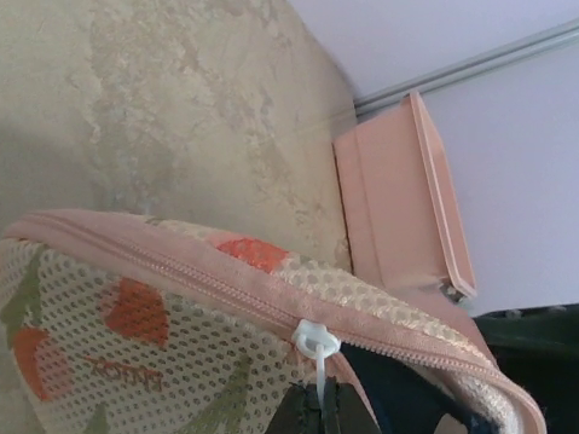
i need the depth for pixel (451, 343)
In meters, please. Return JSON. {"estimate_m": 0.119}
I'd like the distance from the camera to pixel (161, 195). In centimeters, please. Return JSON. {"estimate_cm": 34.5}
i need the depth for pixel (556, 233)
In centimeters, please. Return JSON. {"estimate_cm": 78.1}
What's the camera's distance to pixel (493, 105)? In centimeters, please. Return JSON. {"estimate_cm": 88.6}
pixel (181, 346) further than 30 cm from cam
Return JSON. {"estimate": false}
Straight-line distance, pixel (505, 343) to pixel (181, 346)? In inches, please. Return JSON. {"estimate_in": 5.1}
